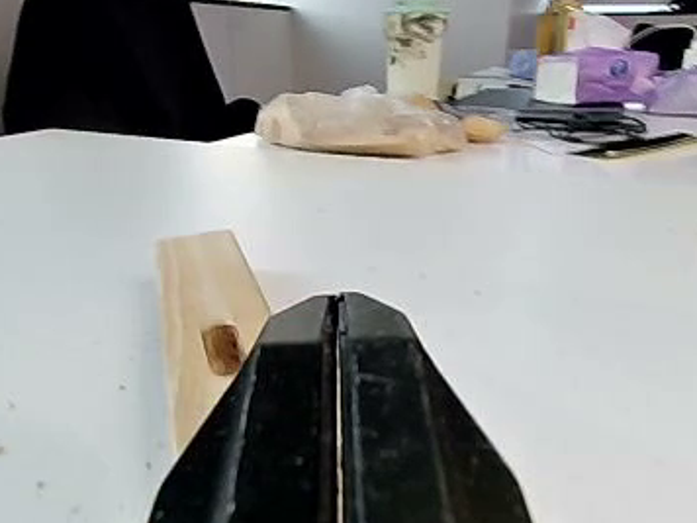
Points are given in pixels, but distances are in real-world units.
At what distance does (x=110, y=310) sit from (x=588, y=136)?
59.1cm

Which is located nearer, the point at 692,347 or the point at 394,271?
the point at 692,347

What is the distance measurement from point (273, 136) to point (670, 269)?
397 mm

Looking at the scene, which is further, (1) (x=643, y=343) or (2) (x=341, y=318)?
(1) (x=643, y=343)

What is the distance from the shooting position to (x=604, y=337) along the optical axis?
0.221m

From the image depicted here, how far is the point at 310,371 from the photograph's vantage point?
2.87 inches

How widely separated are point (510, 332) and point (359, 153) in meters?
0.360

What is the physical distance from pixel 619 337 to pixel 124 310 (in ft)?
0.620

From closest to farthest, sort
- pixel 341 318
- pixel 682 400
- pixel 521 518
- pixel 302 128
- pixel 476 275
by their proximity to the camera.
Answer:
pixel 521 518
pixel 341 318
pixel 682 400
pixel 476 275
pixel 302 128

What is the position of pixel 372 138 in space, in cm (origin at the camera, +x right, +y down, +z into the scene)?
(2.2, -11.3, 54.8)

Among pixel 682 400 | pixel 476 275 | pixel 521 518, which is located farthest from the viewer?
pixel 476 275

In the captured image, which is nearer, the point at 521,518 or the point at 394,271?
the point at 521,518

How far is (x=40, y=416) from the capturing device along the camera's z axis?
168 millimetres

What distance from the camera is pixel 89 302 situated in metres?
0.239

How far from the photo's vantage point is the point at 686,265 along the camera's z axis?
0.294 m

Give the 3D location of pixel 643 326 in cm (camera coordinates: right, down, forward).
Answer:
(11.2, 2.5, 23.1)

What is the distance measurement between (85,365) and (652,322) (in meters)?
0.210

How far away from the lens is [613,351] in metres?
0.212

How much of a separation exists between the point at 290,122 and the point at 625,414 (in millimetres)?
451

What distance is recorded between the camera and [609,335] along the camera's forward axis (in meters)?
0.223

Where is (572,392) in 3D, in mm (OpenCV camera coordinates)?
(69, 41, 186)

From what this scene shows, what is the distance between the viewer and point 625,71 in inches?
30.82

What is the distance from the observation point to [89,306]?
236mm
